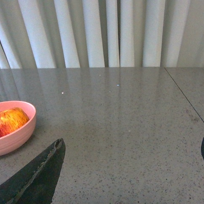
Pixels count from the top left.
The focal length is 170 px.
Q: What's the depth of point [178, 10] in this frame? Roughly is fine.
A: roughly 0.60 m
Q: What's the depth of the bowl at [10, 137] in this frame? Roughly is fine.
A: roughly 0.27 m
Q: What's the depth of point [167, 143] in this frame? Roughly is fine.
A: roughly 0.31 m
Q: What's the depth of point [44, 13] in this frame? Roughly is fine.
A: roughly 0.65 m
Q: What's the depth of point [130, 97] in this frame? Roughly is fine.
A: roughly 0.48 m
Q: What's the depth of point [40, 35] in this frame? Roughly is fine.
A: roughly 0.68 m
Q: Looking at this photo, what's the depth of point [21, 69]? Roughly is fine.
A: roughly 0.73 m
